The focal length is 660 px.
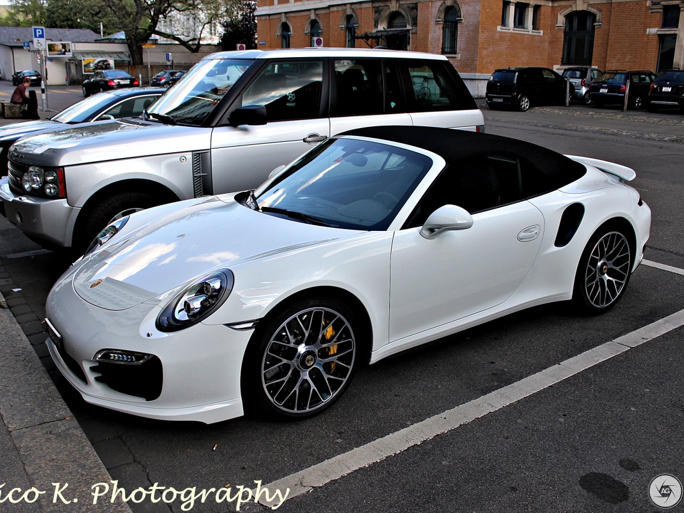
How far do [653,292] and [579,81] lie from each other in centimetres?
2814

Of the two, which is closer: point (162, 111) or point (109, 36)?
point (162, 111)

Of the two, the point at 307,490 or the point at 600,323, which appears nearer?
the point at 307,490

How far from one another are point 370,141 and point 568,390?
2.07m

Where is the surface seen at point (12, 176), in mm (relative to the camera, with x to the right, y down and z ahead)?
(-3038, -737, 6117)

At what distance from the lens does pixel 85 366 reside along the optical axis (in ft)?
10.8

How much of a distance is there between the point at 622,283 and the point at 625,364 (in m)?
1.04

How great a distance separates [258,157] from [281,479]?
12.6 ft

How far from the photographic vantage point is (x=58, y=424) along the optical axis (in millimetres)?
3484

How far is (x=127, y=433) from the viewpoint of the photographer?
135 inches

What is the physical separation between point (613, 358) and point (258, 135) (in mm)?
3710

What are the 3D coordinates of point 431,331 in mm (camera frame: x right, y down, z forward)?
(539, 451, 3979)

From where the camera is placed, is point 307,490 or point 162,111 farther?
point 162,111

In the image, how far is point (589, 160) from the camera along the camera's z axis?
5.87m

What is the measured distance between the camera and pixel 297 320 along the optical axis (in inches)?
133

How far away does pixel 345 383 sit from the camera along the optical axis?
3647mm

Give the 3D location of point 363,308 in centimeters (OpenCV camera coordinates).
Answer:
(12, 28, 362)

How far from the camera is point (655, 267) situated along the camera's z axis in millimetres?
6260

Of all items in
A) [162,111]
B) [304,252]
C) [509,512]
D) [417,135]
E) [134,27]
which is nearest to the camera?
[509,512]

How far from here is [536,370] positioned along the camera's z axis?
413 cm

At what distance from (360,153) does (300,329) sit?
154cm

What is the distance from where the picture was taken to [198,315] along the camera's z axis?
318cm

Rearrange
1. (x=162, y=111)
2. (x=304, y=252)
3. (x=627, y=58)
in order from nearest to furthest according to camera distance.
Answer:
(x=304, y=252), (x=162, y=111), (x=627, y=58)
